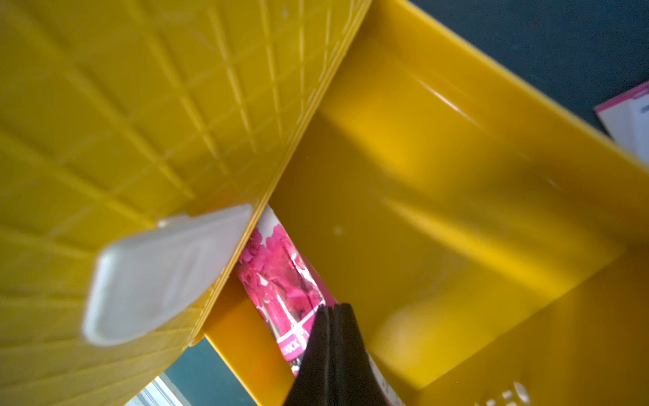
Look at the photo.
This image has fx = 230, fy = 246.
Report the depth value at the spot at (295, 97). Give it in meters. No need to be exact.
0.06 m.
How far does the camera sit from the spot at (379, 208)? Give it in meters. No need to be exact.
0.15 m.
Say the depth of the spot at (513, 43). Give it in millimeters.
114 mm.
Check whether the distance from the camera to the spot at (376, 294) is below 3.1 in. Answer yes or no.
No.
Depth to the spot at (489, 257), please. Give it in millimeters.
127 mm.
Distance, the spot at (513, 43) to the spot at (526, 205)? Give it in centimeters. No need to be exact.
8 cm.
